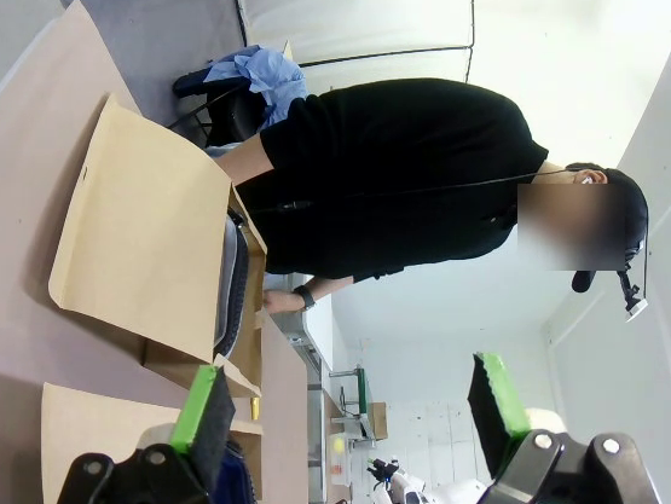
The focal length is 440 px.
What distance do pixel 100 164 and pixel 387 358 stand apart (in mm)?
3704

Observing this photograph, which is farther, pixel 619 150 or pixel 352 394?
pixel 619 150

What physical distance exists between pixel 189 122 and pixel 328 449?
5.817ft

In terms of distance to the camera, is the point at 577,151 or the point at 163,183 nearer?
the point at 163,183

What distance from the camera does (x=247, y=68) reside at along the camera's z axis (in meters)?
1.97

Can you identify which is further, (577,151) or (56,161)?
(577,151)

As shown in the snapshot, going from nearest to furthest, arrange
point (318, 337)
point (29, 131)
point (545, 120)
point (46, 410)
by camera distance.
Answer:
point (46, 410), point (29, 131), point (318, 337), point (545, 120)

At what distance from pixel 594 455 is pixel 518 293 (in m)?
3.74

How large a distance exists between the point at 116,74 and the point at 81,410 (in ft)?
1.13

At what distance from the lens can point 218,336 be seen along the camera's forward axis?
475 millimetres

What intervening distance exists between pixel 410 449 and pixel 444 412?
0.43m

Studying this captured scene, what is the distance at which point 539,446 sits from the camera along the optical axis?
8.9 cm

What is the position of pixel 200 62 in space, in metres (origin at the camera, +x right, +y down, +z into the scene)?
(-0.780, -1.087, 2.276)

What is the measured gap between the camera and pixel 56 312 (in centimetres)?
31.1

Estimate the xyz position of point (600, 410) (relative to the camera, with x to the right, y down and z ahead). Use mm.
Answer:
(2140, 1287, 2940)

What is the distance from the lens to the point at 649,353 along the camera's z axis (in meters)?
2.45

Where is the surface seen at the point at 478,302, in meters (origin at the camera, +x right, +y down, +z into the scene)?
(1.222, 0.436, 3.609)

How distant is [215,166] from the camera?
512 mm

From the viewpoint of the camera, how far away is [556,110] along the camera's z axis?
282.3 centimetres

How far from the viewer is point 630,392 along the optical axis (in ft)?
8.48

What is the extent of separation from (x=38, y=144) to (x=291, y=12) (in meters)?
2.80

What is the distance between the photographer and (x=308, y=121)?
76.9cm

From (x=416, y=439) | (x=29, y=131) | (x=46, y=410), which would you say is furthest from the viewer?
(x=416, y=439)
